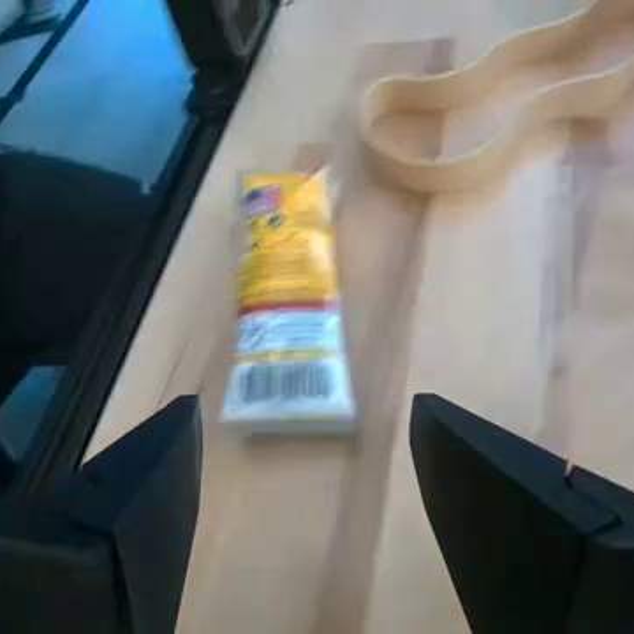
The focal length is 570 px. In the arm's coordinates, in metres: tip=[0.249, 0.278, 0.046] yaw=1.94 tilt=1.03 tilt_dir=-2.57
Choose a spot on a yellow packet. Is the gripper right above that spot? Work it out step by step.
Yellow packet: pixel (289, 395)
Going straight down, the gripper lands at: (367, 500)
Offset right in the image ≈ -0.015 m
Offset up in the image ≈ 0.024 m
Image right, in the arm's axes = (cos(yaw), sin(yaw)) = (cos(1.94), sin(1.94)) = (-0.361, 0.933)
Image up, in the arm's axes = (-sin(yaw), cos(yaw)) = (-0.933, -0.361)
Move = offset right × image right + offset up × image up = -0.015 × (-0.361, 0.933) + 0.024 × (-0.933, -0.361) = (-0.017, -0.023) m
Goal = tip + move = (0.249, 0.278) + (-0.017, -0.023) = (0.232, 0.255) m
Distance to move = √((-0.017)² + (-0.023)²) = 0.029 m
Lined up (within 0.02 m)? 0.029 ≥ 0.02, so no
